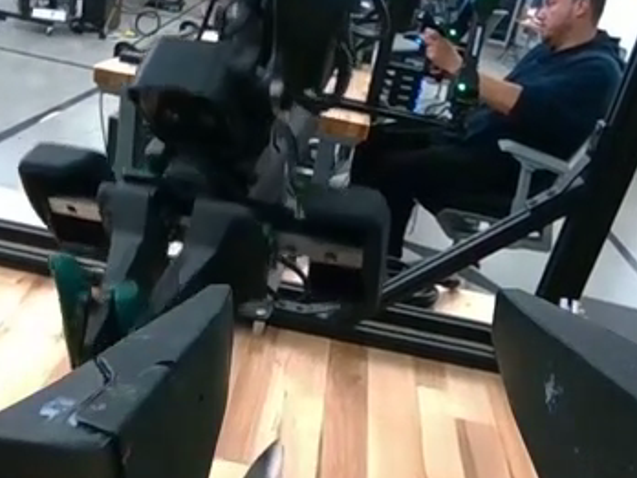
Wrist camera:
### Depth to the point at (330, 434), please. Use centimetres.
54.9 cm.

### Pick the farther one: the point at (401, 116) or the point at (17, 284).
The point at (401, 116).

### Between the point at (572, 380) and the point at (17, 284), what's the distance in centimetres?
68.0 cm.

### Between the point at (299, 477) and the point at (15, 4), which is further from where the shot was taken?
The point at (15, 4).

### depth of the point at (315, 99)
Use centimetres.
32.7 cm.

### Please tell me the depth of the point at (572, 380) as seen from the camera. Use centimetres.
8.2 cm.

